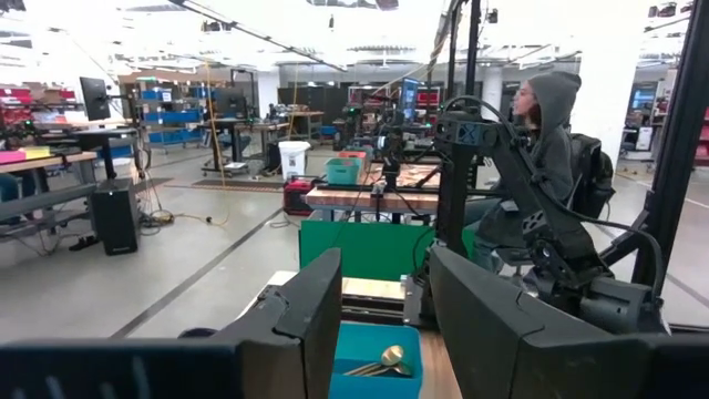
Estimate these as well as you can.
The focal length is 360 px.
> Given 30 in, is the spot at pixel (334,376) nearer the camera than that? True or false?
true
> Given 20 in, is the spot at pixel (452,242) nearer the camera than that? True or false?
false
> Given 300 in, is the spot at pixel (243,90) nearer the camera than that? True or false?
true
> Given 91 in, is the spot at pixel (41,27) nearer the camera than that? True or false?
false
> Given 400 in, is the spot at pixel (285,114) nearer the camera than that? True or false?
true
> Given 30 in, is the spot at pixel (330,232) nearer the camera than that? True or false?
false
